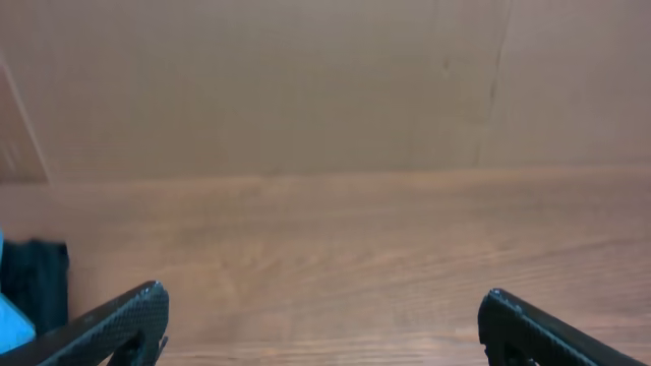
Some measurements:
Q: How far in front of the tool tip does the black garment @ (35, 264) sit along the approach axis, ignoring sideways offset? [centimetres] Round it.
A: Approximately 17cm.
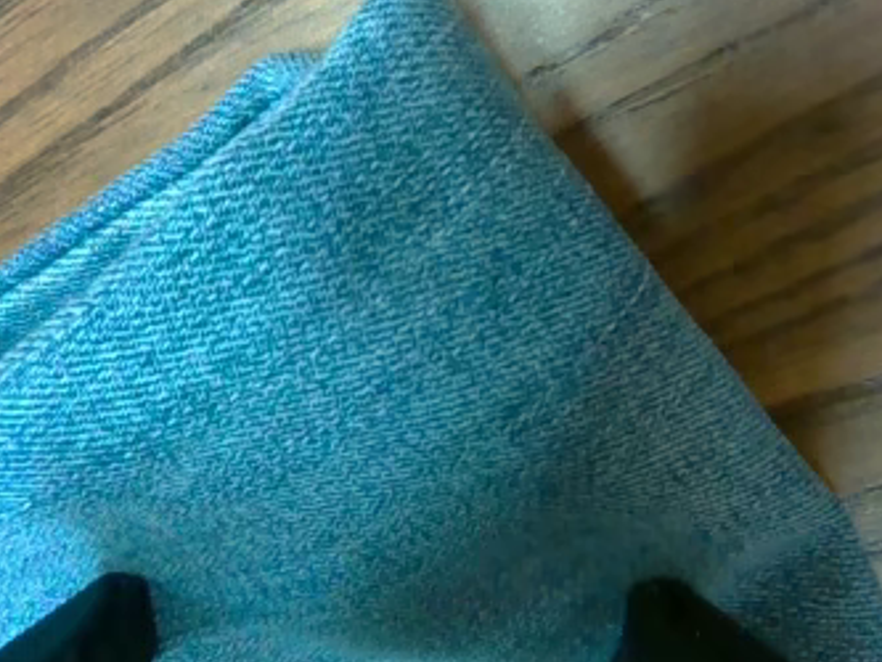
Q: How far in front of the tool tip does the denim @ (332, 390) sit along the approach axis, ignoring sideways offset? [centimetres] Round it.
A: Approximately 1cm.
